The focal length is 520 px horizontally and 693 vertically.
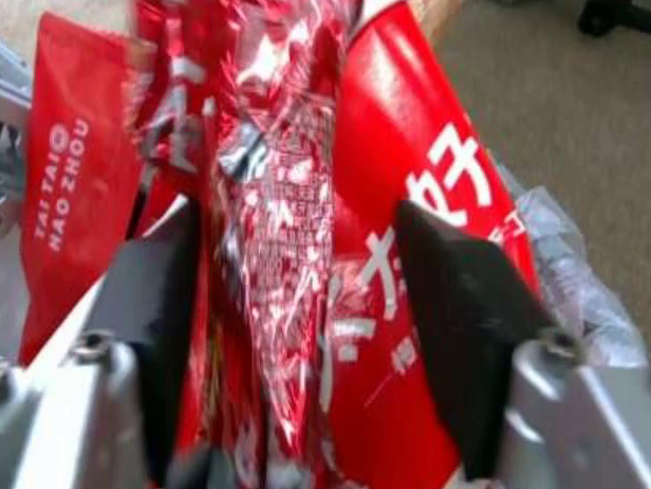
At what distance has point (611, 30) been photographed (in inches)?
32.99

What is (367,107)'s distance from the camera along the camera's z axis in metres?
0.13

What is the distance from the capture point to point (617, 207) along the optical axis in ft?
2.09

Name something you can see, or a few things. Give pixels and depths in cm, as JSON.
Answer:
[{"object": "red wrapper", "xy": [260, 167], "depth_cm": 10.2}]

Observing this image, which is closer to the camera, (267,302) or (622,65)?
(267,302)

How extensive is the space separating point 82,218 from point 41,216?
0.01 metres

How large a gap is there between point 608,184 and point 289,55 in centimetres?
65.1

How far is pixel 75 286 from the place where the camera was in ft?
0.46

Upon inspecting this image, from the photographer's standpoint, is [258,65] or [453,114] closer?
[258,65]

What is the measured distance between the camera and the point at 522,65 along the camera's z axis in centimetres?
78.9

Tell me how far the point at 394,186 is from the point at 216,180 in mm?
48

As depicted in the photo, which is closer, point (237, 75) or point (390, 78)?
point (237, 75)

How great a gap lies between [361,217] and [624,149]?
0.67 meters

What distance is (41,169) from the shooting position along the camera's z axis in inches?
5.22

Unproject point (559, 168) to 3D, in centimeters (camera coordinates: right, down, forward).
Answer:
(28.5, -7.0, 67.0)

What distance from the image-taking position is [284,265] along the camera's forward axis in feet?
0.33

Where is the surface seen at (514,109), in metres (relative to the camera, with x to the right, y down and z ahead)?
(0.253, -0.138, 0.734)

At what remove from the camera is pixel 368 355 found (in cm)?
13.1
